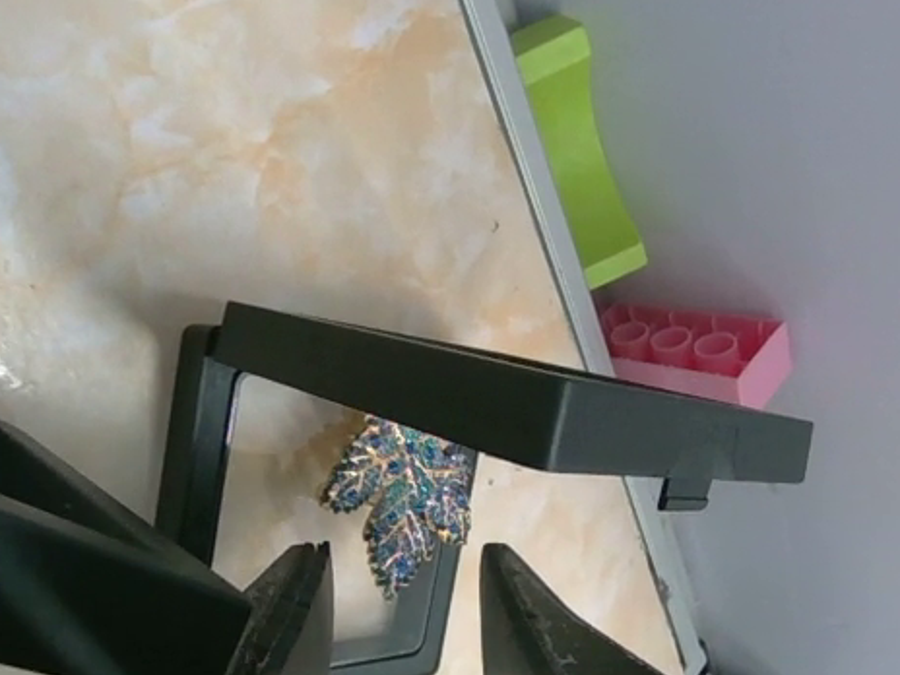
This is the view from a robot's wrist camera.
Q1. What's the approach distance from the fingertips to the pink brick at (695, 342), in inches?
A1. Still 5.0 in.

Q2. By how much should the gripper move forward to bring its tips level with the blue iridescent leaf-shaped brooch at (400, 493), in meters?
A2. 0.018 m forward.

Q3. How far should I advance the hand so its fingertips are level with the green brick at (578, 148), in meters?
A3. About 0.152 m, forward only.

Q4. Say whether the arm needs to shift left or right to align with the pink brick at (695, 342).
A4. Pretty sure it's right.

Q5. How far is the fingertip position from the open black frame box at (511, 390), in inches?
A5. The fingertips are 2.7 in from the open black frame box at (511, 390).

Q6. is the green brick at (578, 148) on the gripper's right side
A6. yes

